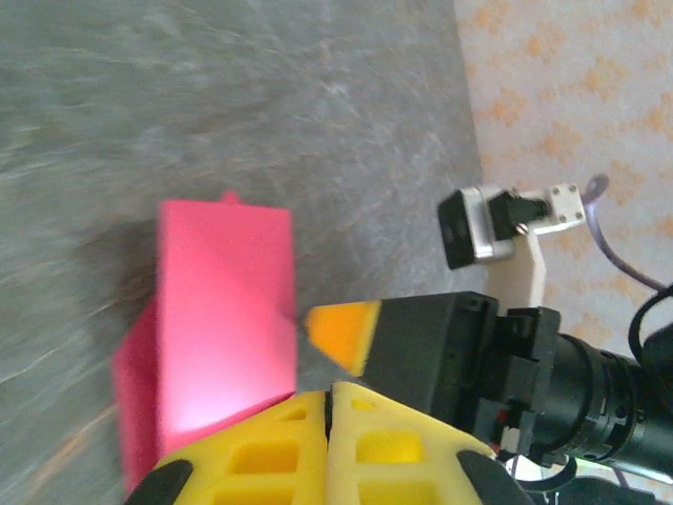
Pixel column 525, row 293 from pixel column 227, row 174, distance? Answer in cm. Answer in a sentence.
The Euclidean distance from pixel column 525, row 293 to pixel column 227, row 174 measures 15.5 cm.
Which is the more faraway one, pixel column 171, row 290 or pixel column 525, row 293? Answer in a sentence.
Of pixel column 171, row 290 and pixel column 525, row 293, the more remote from the camera is pixel column 525, row 293.
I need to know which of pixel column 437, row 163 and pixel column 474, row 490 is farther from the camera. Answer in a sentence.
Measured from the camera, the farther of pixel column 437, row 163 and pixel column 474, row 490 is pixel column 437, row 163.
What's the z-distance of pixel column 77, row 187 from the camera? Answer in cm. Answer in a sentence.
Pixel column 77, row 187 has a depth from the camera of 14.8 cm.
